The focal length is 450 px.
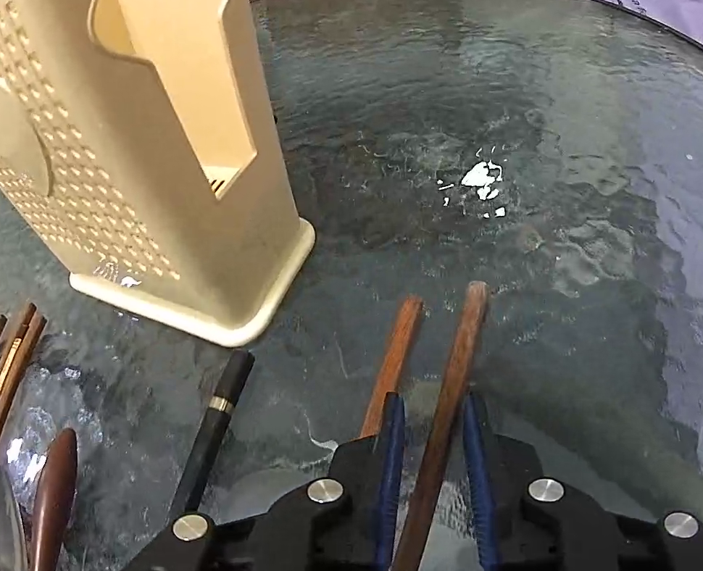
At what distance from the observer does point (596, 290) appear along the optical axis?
14.5 centimetres

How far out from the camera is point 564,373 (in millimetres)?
130

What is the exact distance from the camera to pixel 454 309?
15.4cm

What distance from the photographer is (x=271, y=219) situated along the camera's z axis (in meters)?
0.159

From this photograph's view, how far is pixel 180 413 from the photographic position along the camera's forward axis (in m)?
0.150

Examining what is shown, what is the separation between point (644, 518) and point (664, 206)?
0.454ft

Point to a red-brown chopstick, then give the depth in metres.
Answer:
[454, 374], 0.134 metres

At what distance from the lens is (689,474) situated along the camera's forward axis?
9.8 cm

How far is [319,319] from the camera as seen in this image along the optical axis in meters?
0.163

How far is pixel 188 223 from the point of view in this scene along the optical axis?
12.2cm

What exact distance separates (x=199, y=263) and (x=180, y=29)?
0.081 metres

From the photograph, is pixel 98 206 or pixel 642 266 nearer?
pixel 98 206

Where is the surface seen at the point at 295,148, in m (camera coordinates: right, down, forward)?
(-0.033, -0.076, 0.239)

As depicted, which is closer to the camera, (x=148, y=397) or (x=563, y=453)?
(x=563, y=453)

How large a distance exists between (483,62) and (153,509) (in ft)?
1.026

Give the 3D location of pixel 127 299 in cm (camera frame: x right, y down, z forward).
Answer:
(-10.1, 0.6, 18.1)

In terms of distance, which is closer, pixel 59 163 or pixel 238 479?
pixel 59 163

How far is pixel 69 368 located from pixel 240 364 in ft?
0.319
